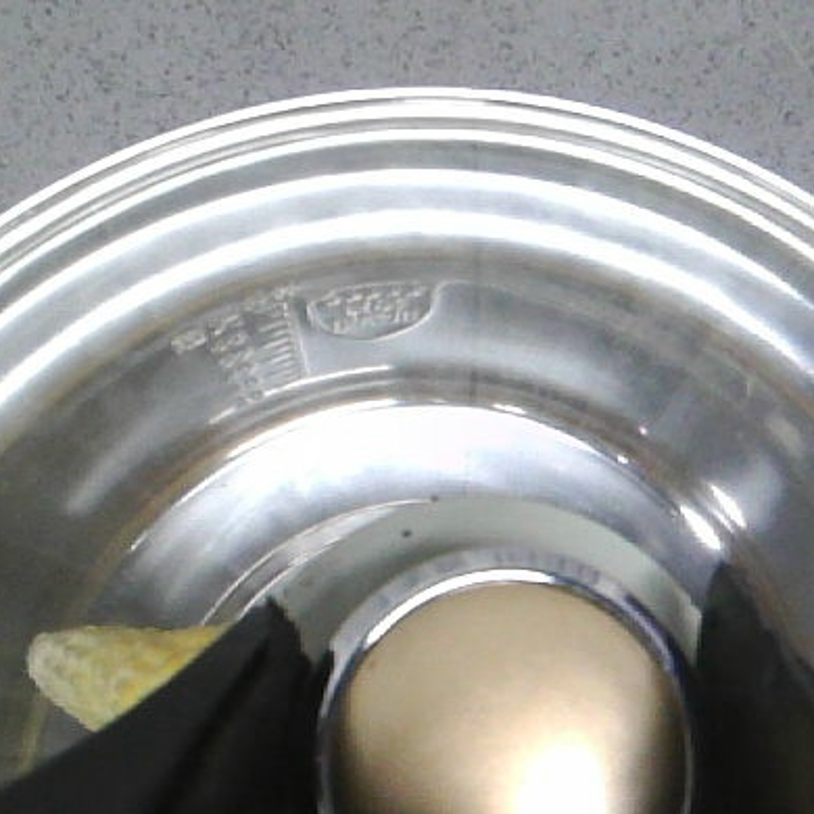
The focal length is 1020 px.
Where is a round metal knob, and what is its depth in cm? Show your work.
Position in the image: (504, 762)
Edges: (322, 769), (691, 769)
Size in pixels = 691 - 322 = 369 px
Actual size ~ 3.8 cm
Depth = focal length * actual size / size in pixels = 1020 * 3.8 / 369 = 10.5 cm
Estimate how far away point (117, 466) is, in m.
0.218
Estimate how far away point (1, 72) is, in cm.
34.5
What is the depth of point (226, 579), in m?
0.255
